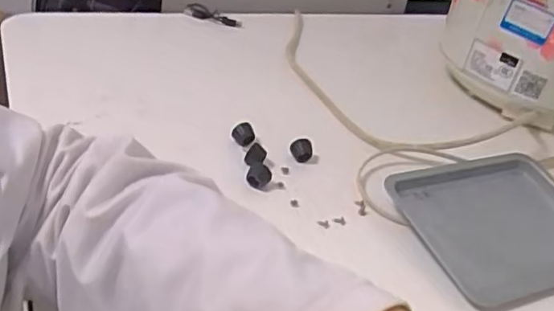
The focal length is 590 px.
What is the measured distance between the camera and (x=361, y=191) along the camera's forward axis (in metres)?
0.487

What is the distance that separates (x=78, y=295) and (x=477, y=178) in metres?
0.364

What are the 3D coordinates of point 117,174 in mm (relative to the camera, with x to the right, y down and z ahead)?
(-72, 9, 267)

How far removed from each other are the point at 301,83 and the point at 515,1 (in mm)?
229

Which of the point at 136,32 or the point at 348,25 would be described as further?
the point at 348,25

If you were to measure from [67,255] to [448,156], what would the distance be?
0.368 meters

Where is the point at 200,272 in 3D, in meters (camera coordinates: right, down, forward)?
(-0.029, 0.044, 0.219)

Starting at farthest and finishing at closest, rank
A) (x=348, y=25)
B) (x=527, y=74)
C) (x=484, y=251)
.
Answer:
(x=348, y=25) → (x=527, y=74) → (x=484, y=251)

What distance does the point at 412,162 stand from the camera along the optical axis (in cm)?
53.5

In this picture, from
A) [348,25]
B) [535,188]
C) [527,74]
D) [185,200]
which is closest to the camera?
[185,200]

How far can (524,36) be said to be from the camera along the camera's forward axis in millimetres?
577

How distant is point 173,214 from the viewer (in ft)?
0.806

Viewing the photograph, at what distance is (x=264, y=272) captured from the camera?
0.211 meters

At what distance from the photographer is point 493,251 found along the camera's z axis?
456 millimetres

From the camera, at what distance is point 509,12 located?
0.597 m

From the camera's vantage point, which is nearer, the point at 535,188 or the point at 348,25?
the point at 535,188

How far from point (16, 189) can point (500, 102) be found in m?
0.518

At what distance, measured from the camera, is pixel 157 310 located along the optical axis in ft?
0.766

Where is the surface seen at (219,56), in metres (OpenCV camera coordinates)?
(-0.066, -0.113, 0.676)

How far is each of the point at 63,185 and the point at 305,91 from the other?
384 mm

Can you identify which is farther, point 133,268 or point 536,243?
point 536,243

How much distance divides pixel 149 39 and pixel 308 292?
1.806 ft

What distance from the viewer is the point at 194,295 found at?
21.7 centimetres
